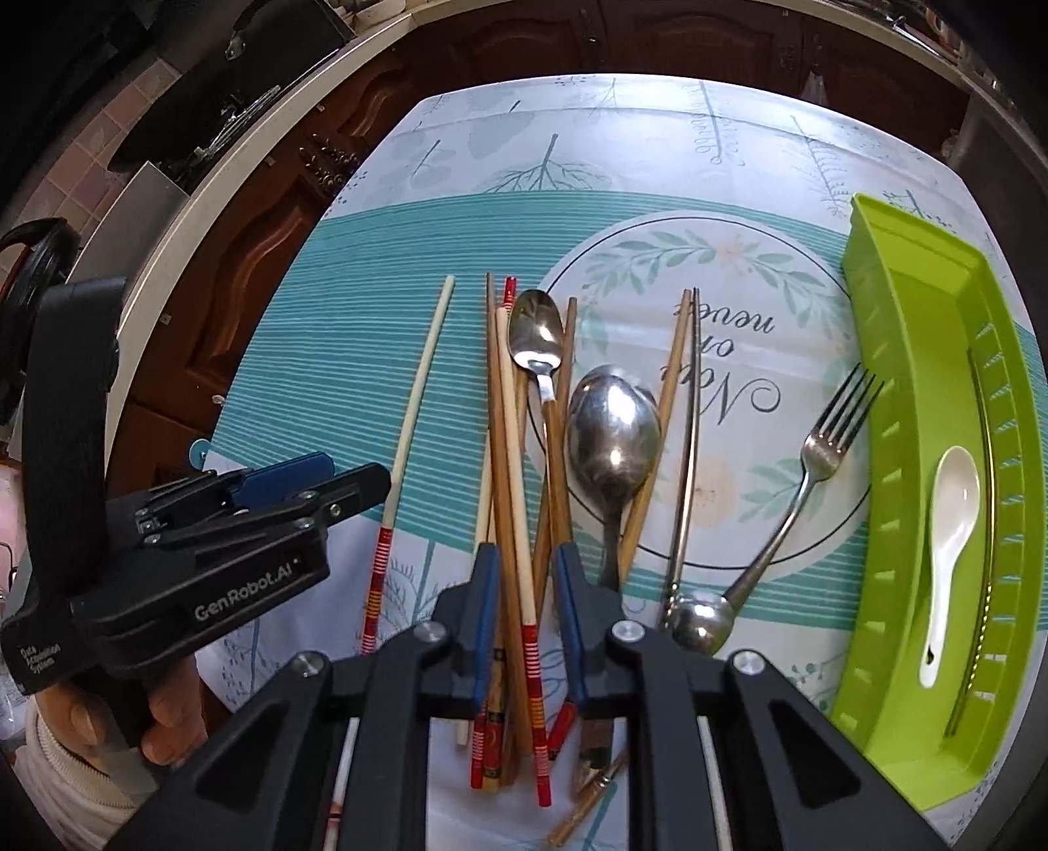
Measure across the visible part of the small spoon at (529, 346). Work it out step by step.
Real span: about 2.6 cm
Edge pixels: (507, 346), (562, 347)
Apparent span = sqrt((562 - 507)^2 + (347 - 346)^2) = 55 px
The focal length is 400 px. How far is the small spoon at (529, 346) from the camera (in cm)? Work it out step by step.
Distance = focal length * real span / apparent span = 400 * 2.6 / 55 = 18.9 cm
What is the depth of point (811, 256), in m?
0.170
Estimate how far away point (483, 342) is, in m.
0.206
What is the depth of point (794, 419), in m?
0.153
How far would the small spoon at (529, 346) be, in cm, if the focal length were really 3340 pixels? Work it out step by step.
Distance = focal length * real span / apparent span = 3340 * 2.6 / 55 = 157.9 cm
